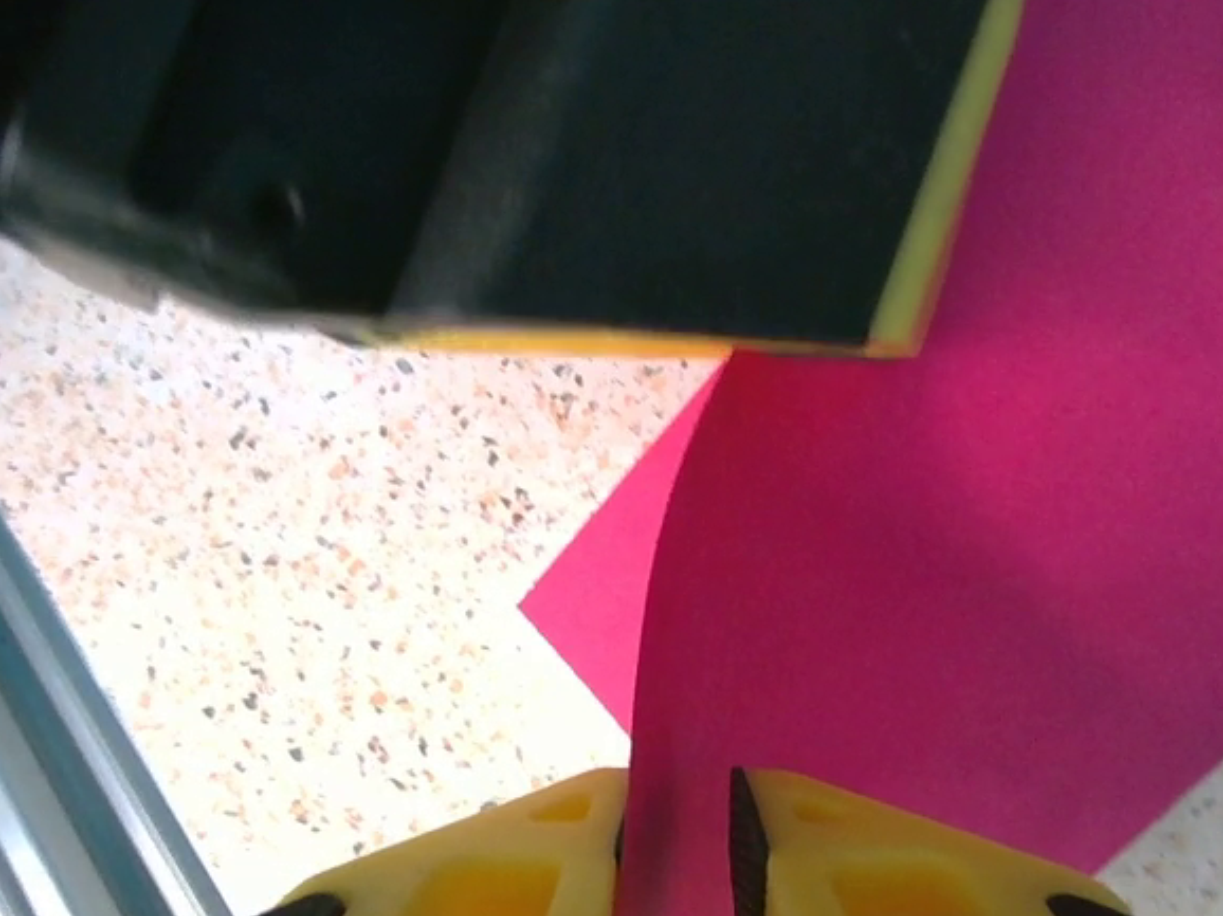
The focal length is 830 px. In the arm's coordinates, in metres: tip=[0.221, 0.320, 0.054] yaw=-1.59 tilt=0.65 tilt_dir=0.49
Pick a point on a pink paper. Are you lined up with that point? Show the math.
Pink paper: pixel (993, 582)
Where the gripper would land if it went straight down: (784, 739)
Offset right in the picture ≈ 0.034 m
Offset up in the picture ≈ 0.026 m
Picture right, in the arm's axes = (cos(yaw), sin(yaw)) = (cos(-1.59), sin(-1.59)) = (-0.019, -1.000)
Picture up, in the arm's axes = (-sin(yaw), cos(yaw)) = (1.000, -0.019)
Move = offset right × picture right + offset up × picture up = 0.034 × (-0.019, -1.000) + 0.026 × (1.000, -0.019) = (0.025, -0.034) m
New position = tip + move = (0.221, 0.320) + (0.025, -0.034) = (0.246, 0.286) m
Length of the move = √(0.025² + (-0.034)²) = 0.042 m
Lined up (within 0.02 m)? 0.042 ≥ 0.02, so no
